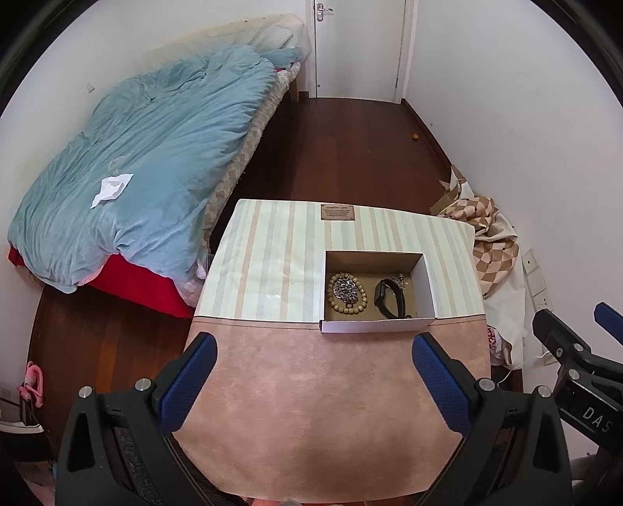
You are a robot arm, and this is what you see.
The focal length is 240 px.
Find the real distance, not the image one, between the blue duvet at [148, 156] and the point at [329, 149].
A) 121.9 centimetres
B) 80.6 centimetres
A) 121.9 centimetres
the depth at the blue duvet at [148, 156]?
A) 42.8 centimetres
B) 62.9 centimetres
A) 42.8 centimetres
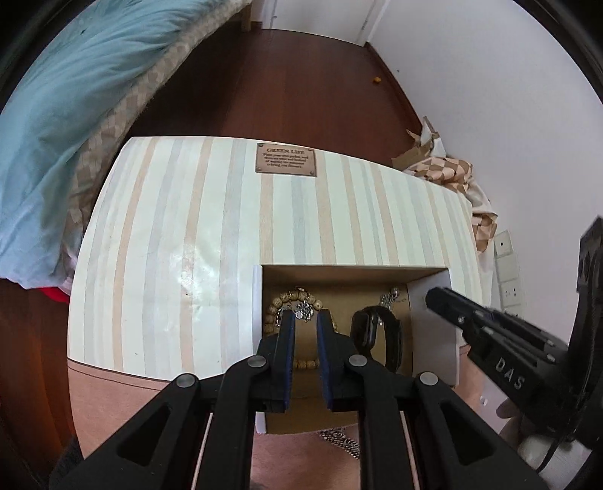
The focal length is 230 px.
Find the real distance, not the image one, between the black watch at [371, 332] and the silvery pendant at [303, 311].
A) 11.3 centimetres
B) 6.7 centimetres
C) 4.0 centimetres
B) 6.7 centimetres
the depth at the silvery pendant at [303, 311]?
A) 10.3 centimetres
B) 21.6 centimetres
B) 21.6 centimetres
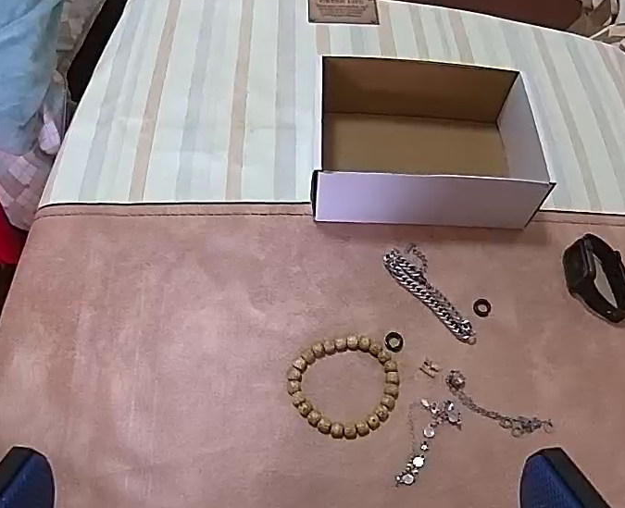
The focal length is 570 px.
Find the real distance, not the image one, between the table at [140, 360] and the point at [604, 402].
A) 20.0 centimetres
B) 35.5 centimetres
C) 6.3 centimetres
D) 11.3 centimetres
B) 35.5 centimetres
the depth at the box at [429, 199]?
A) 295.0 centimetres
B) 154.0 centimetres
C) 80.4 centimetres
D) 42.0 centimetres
D) 42.0 centimetres
